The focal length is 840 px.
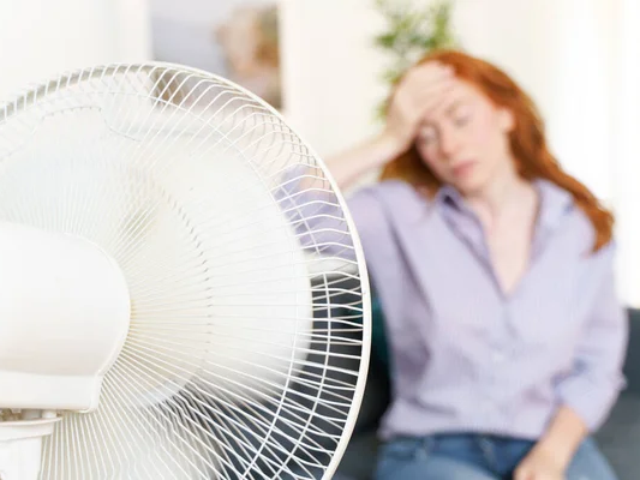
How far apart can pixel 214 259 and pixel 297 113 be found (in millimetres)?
1522

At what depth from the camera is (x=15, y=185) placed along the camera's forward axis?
688 millimetres

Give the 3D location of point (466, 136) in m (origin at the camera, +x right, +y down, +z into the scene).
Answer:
(0.23, -0.16, 1.32)

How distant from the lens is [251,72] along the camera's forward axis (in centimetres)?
195

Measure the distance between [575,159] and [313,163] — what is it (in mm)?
2006

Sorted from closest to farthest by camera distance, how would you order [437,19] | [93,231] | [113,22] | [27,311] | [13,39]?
1. [27,311]
2. [93,231]
3. [13,39]
4. [113,22]
5. [437,19]

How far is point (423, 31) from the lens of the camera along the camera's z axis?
2.25 meters

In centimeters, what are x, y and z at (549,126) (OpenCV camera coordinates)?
(68, -34, 248)

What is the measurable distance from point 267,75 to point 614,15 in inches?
46.5

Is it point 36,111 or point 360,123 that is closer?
point 36,111

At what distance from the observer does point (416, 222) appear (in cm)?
133

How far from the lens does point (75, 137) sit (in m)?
0.69

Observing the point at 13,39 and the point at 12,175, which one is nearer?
the point at 12,175

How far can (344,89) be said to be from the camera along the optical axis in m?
2.37

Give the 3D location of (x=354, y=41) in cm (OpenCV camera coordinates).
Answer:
(10, -57, 240)

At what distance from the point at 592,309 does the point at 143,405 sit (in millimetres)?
943

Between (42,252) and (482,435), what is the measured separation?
84 centimetres

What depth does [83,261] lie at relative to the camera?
0.60 m

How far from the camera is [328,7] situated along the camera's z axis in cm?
233

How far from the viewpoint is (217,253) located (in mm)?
622

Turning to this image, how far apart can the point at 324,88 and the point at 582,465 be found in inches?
53.8

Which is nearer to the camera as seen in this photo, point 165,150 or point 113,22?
point 165,150

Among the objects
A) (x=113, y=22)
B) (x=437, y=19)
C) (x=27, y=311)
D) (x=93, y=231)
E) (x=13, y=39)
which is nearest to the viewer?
(x=27, y=311)
